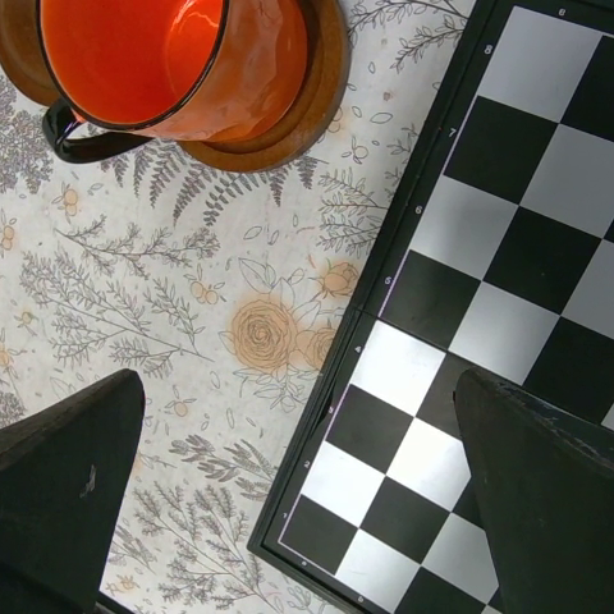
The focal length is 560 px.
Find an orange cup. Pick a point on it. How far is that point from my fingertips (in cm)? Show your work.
Where the fingertips would meet: pixel (299, 381), depth ≈ 14.9 cm
Orange cup: pixel (174, 69), depth ≈ 28.4 cm
Forward = object depth − fingertip depth = 28.4 − 14.9 = 13.5 cm
Right of the fingertips ≈ -6.5 cm
Down from the fingertips ≈ -14.4 cm
Straight-line distance = √(forward² + right² + down²) = √(13.5² + (-6.5)² + (-14.4)²) = 20.8 cm
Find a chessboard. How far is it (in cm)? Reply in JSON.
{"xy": [603, 261], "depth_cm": 22.5}
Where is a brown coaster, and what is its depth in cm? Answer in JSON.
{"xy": [242, 156], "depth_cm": 28.6}
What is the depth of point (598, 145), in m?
0.22
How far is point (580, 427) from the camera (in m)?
0.10
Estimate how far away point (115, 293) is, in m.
0.35
